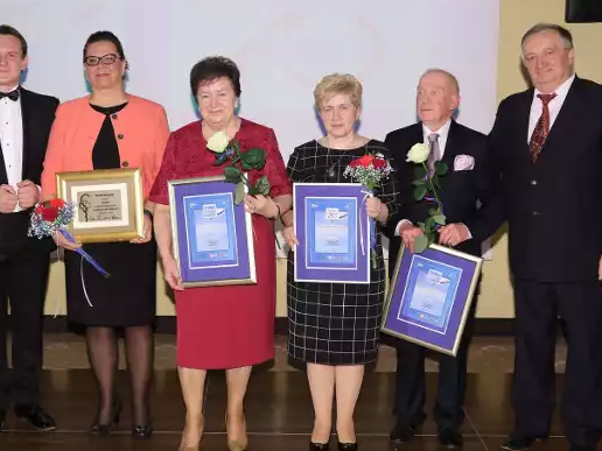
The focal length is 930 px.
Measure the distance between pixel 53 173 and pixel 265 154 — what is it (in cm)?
102

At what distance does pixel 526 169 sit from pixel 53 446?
2.45 metres

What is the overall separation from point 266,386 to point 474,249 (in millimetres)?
1696

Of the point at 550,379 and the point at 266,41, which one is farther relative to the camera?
the point at 266,41

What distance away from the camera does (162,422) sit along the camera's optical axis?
4.59m

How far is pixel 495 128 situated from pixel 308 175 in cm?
92

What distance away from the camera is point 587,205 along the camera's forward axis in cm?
393

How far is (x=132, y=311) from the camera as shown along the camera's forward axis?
13.8ft

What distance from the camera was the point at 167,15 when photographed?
20.6 ft

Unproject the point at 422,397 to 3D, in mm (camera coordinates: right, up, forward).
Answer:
(576, -817, 4410)

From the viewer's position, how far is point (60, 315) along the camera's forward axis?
661 centimetres

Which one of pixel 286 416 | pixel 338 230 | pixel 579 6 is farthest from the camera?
pixel 579 6

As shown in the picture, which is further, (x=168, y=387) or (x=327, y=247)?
(x=168, y=387)

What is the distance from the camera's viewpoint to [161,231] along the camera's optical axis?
3.93m

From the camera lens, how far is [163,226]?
393cm

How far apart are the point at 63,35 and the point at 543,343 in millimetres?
3888

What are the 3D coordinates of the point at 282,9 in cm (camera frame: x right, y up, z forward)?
(-12, 146, 630)

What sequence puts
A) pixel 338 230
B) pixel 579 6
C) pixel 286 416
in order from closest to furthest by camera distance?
pixel 338 230
pixel 286 416
pixel 579 6

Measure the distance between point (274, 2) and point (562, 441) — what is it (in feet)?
11.3

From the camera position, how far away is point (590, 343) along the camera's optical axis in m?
4.00

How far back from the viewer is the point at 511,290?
22.0 feet

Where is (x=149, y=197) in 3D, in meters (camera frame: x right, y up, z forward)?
(-0.64, 0.12, 3.95)
